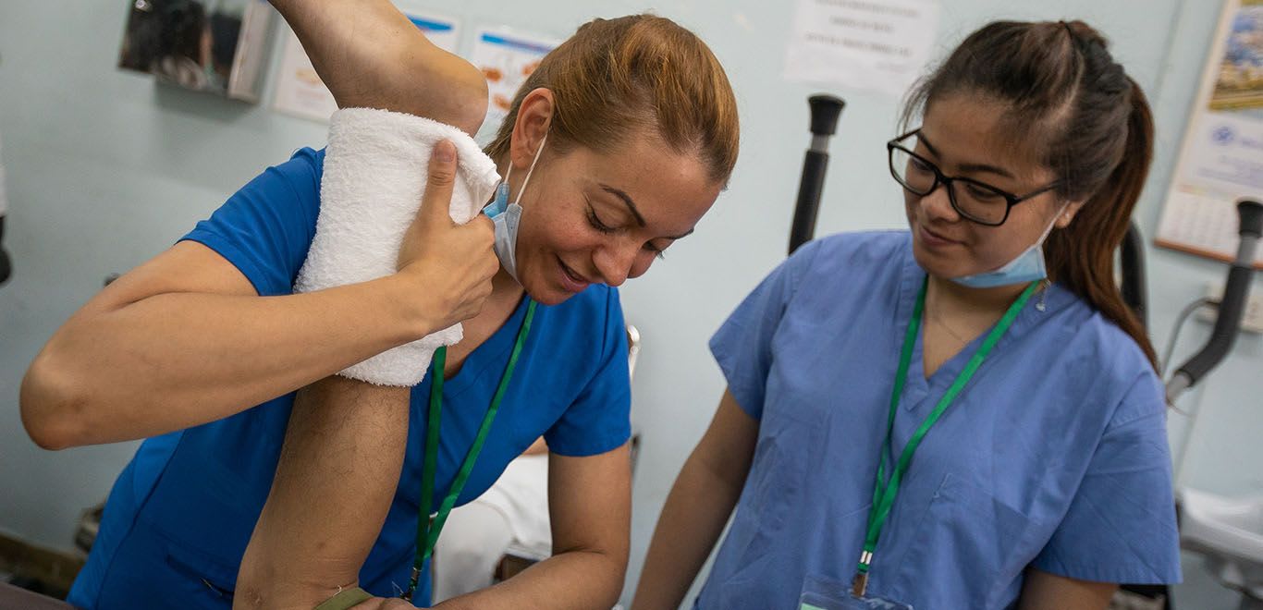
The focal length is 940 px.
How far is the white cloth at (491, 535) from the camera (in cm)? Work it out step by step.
Opposite edges: (545, 452), (435, 602)
Physical size ≈ 40.7 cm
Apparent size = √((545 - 435)² + (602 - 452)²) = 186 px
Distance from the camera = focal length × physical size / apparent size = 940 × 40.7 / 186 = 205.7 cm
